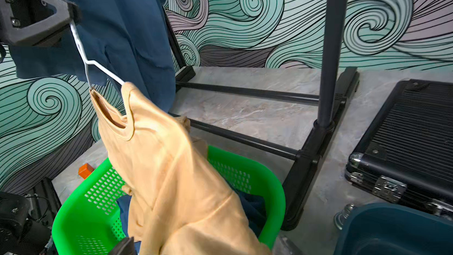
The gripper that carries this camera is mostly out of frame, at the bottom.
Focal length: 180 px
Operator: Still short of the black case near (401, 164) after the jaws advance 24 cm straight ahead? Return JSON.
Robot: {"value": false}
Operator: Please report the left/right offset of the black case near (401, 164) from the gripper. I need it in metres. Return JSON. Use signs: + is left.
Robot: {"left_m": -0.256}
